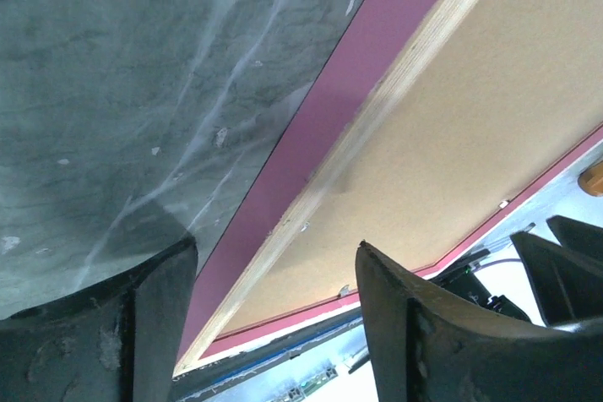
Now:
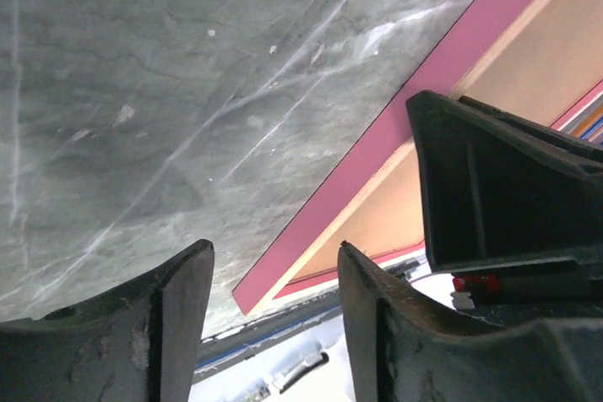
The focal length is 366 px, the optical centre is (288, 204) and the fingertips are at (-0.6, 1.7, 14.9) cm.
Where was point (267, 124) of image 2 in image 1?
[193, 205]
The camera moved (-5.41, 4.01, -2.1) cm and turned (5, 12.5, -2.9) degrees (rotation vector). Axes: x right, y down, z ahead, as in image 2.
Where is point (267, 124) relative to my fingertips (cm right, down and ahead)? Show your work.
Match in image 1: (193, 205)
Lens distortion: small
Corrected for the turn = (193, 205) rotated by (-5, -12.5, 2.9) degrees = (100, 231)
Parallax in x = 100 − 267 = -167 px
Pixels from centre = 100 − 288 = -188 px
Depth = (focal length × move right − pixels from centre × move ahead) ÷ parallax = (366 × (-5.41) − (-188) × (-2.1)) ÷ (-167) = (-1980.06 − 394.8) ÷ (-167) = -2374.86 ÷ (-167) = 14.2 cm
Right of the camera = (x − centre x) × depth ÷ focal length = (267 − 288) × 14.2 ÷ 366 = -0.8 cm
Down from the camera = (y − centre y) × depth ÷ focal length = (124 − 204) × 14.2 ÷ 366 = -3.1 cm
From the fingertips = (right, down, depth) − fingertips = (-0.8, -3.1, 14.2) − (-0.6, 1.7, 14.9) = (-0.2, -4.8, -0.7) cm
Between the fingers? no
